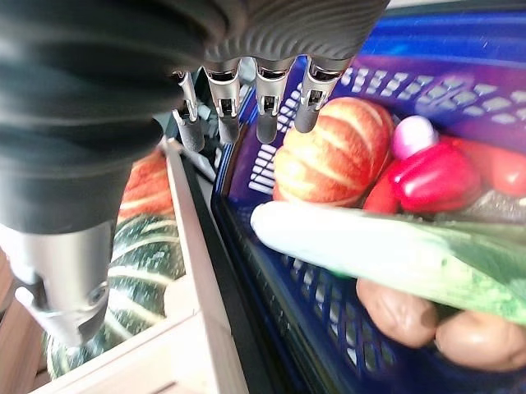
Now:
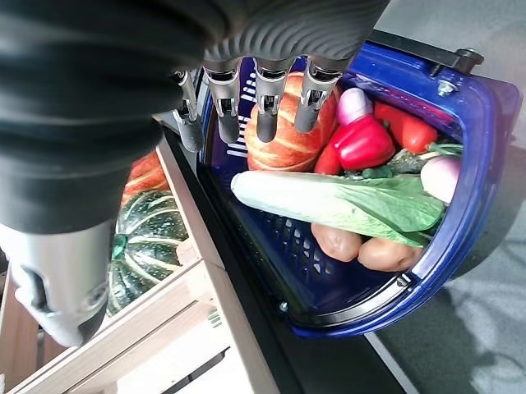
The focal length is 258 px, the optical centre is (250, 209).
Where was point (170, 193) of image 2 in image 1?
[173, 218]
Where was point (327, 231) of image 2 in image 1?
[384, 295]
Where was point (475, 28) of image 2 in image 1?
out of view
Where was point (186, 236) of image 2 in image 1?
[183, 275]
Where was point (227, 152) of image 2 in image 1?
[250, 184]
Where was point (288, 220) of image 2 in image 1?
[321, 273]
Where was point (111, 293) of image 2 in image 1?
[59, 346]
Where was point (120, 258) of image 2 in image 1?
hidden
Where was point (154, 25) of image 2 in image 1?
on the gripper
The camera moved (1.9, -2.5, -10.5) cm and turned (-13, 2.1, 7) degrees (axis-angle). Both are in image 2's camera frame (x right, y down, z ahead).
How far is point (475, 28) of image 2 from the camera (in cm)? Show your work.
Match in image 1: out of view, so can't triangulate
Depth ≈ 55.7 cm
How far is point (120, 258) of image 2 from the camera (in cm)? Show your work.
Match in image 1: hidden, so can't triangulate
Depth ≈ 40.7 cm
